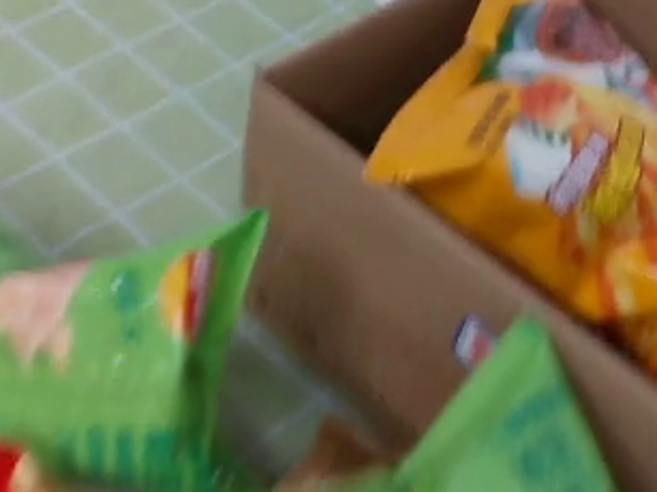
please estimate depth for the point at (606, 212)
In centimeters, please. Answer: Roughly 50 centimeters.
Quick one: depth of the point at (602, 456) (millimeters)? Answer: Roughly 451 millimeters.
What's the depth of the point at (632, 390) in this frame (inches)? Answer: Roughly 17 inches.
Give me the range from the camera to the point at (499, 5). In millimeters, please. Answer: Roughly 550 millimeters.
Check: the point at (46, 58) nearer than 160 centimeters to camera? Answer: Yes.
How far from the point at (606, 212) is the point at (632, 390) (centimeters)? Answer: Roughly 9 centimeters.
